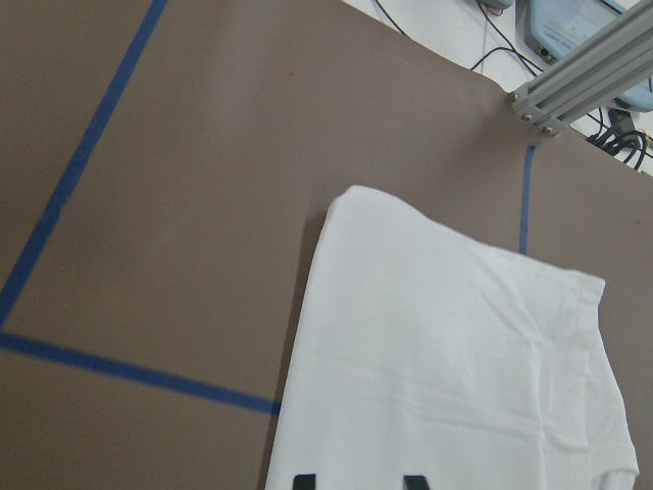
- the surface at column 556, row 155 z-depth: 55 centimeters
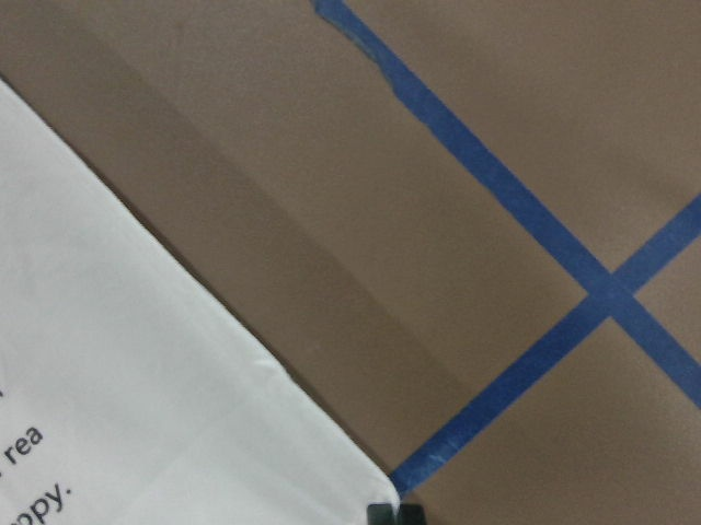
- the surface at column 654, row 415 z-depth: 17 centimeters
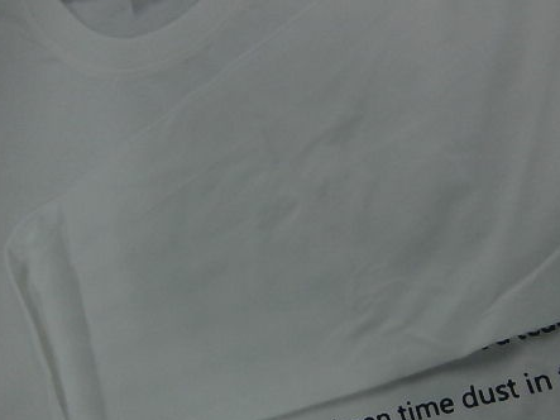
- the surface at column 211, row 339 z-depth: 30 centimeters
